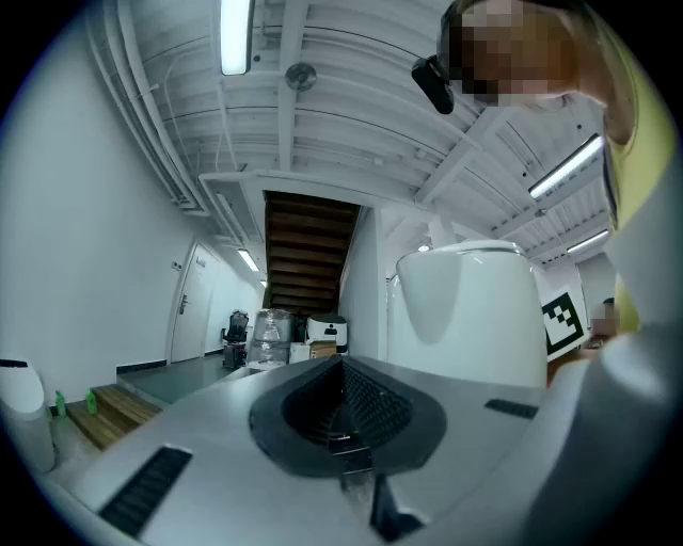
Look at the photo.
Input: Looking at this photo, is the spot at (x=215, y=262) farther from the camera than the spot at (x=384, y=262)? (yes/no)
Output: yes
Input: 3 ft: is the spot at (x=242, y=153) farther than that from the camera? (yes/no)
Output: yes
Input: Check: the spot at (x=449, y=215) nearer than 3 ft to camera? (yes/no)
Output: no
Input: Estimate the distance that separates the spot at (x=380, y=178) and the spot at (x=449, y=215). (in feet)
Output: approx. 3.7 ft
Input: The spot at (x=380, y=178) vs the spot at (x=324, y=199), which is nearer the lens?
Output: the spot at (x=380, y=178)
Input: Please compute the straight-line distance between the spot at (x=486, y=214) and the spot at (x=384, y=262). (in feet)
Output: approx. 7.0 ft
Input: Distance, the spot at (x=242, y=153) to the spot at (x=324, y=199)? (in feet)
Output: approx. 3.9 ft
